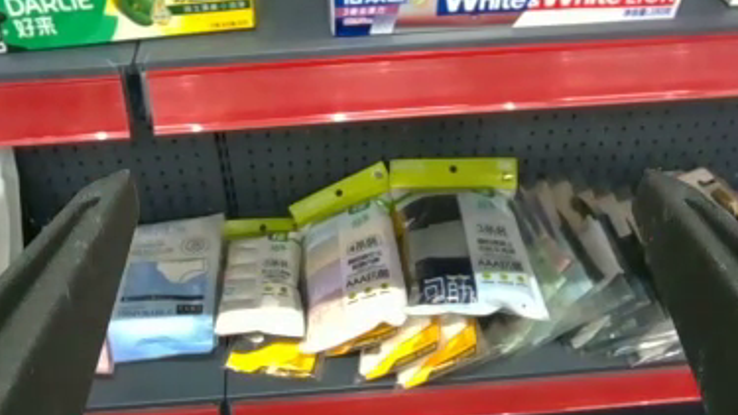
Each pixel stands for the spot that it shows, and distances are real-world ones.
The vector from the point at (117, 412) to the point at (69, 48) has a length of 17 inches.
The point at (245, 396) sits 27 inches from the camera.
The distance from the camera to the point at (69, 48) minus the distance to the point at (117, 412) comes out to -10 inches.
